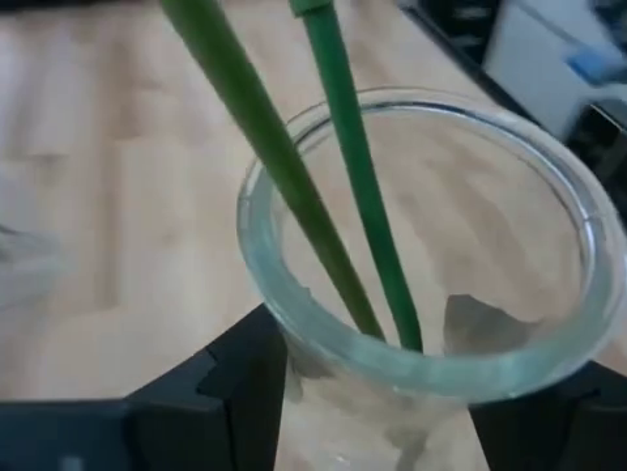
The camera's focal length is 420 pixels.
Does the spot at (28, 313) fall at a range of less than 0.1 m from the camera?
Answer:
no
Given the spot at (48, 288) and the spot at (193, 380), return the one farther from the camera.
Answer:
spot at (48, 288)
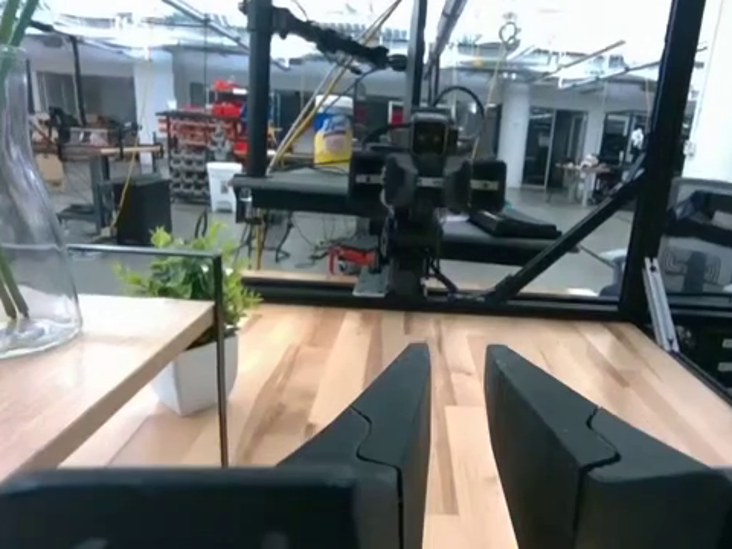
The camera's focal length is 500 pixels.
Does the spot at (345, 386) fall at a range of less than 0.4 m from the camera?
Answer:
no
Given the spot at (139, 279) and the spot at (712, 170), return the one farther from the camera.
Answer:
spot at (712, 170)
